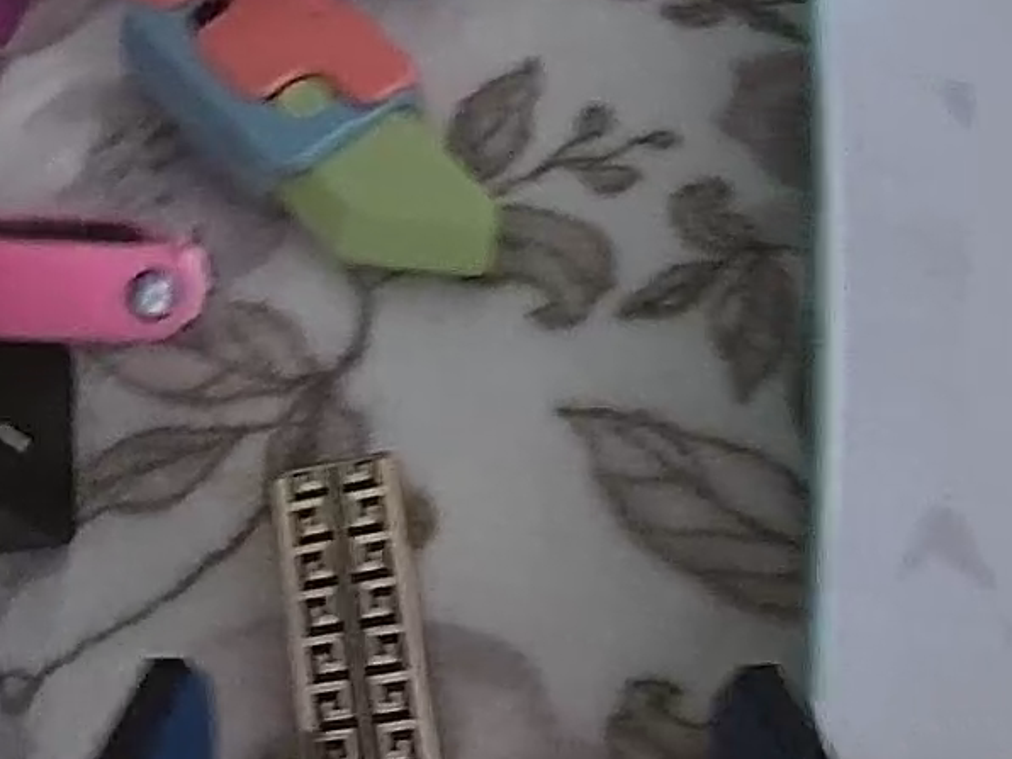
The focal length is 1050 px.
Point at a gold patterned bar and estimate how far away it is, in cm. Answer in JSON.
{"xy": [372, 703], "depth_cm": 14.7}
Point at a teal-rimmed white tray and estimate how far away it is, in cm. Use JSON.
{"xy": [827, 228], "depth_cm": 15.2}
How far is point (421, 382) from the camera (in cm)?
18.4
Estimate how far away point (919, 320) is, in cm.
17.5
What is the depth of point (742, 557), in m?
0.165
